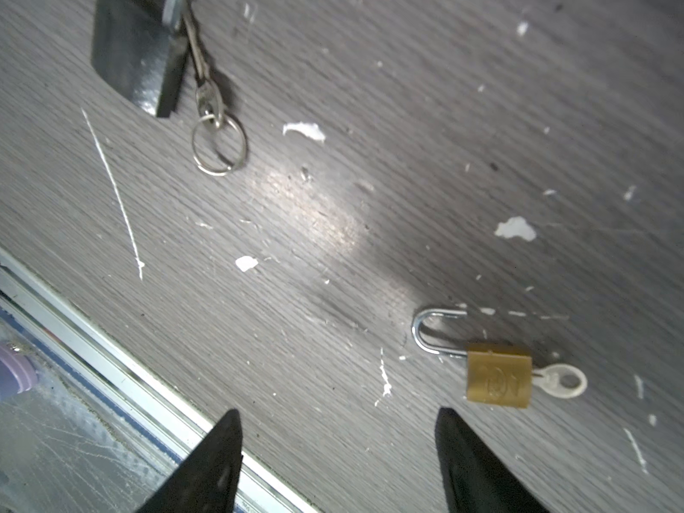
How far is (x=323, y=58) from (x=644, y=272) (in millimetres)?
112

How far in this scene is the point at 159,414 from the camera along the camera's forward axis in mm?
200

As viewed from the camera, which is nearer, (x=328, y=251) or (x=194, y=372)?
(x=328, y=251)

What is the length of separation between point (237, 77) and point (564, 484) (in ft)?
0.638

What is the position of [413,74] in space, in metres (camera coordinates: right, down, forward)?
(0.021, -0.050, 0.084)

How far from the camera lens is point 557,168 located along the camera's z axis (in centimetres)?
8.1

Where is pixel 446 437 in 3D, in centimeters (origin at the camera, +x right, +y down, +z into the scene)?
(2.9, 4.7, 7.8)

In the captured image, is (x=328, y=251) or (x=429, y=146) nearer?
(x=429, y=146)

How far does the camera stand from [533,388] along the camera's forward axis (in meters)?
0.106

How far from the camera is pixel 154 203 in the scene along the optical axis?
5.32 inches

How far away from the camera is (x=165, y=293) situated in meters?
0.156

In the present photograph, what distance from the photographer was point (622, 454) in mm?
104

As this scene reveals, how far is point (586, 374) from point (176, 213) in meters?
0.173

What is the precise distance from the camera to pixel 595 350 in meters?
0.095

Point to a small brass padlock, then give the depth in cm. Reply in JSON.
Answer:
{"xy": [499, 375], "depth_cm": 10.0}

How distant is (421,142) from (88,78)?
0.462ft

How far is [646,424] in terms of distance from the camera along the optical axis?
3.84 inches

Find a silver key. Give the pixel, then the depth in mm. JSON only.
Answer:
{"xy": [559, 380], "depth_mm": 102}

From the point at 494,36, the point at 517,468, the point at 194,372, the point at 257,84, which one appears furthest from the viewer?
the point at 194,372
